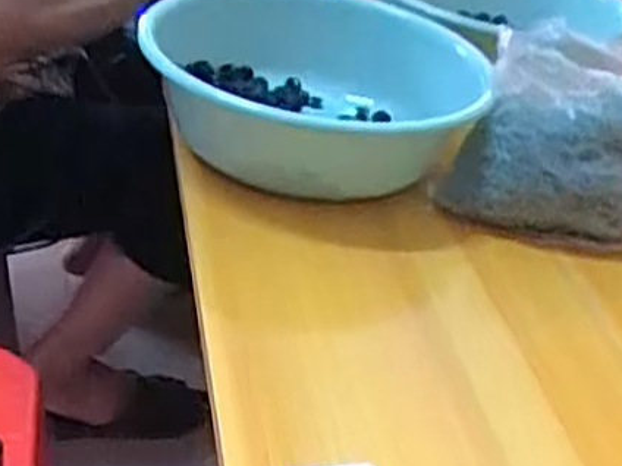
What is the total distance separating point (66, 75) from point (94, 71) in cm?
3.9

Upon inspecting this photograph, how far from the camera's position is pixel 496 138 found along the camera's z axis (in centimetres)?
78.0

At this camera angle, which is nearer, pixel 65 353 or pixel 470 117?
pixel 470 117

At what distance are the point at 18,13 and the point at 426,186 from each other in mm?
387

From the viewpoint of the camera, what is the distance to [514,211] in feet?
2.518

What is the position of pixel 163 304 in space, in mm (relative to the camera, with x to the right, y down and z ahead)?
(-174, 84, 1120)

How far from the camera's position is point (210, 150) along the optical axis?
75.0 centimetres

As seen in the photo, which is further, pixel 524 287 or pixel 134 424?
pixel 134 424

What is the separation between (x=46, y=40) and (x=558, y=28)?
1.581ft

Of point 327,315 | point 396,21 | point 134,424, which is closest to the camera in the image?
point 327,315

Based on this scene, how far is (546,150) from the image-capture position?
0.769 m

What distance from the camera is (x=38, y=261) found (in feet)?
4.622

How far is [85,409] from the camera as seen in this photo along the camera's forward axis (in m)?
1.196

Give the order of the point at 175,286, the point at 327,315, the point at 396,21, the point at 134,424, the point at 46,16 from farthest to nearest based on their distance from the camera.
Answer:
the point at 134,424 > the point at 175,286 > the point at 396,21 > the point at 46,16 > the point at 327,315

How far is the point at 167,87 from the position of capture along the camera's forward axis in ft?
2.310

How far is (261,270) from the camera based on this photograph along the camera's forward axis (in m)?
0.728

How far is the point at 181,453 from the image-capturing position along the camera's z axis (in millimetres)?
1182

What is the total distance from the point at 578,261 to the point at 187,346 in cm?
55.2

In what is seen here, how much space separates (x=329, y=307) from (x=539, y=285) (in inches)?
6.90

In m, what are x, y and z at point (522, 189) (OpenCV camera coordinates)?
(0.170, -0.035, 0.773)

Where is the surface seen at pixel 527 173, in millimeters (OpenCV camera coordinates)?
(176, -48, 785)

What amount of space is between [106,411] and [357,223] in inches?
22.86

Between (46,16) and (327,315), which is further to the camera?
(46,16)
